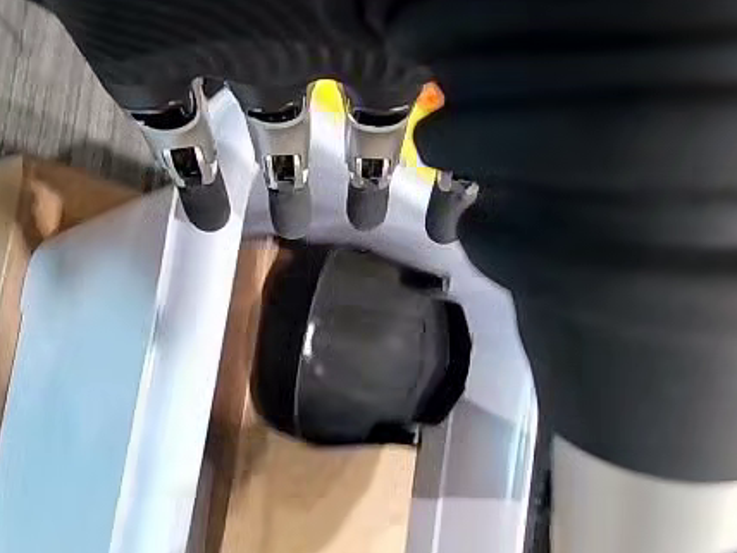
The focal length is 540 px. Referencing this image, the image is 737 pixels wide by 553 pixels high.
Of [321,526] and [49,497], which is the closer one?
[49,497]

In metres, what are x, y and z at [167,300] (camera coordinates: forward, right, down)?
(0.204, -0.079, 0.009)

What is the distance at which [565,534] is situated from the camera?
7.5 cm

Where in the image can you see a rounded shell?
(359,343)

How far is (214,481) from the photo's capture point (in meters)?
0.327

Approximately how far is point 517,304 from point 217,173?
11.1 centimetres

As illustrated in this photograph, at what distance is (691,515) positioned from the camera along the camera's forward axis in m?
0.063

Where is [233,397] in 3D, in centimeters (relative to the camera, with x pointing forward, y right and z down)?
(34.0, -8.9, 7.9)

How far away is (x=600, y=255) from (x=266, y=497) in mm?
334

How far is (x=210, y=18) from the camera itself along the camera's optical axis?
0.076 metres

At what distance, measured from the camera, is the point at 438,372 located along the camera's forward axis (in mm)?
460

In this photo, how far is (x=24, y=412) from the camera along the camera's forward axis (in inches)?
14.91

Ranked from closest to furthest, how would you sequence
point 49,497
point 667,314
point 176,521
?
1. point 667,314
2. point 176,521
3. point 49,497

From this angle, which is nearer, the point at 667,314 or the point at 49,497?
the point at 667,314

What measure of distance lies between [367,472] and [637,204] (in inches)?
15.96

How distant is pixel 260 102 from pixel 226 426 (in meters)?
0.256

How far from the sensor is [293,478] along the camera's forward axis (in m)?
0.359

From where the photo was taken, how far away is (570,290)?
0.193 ft
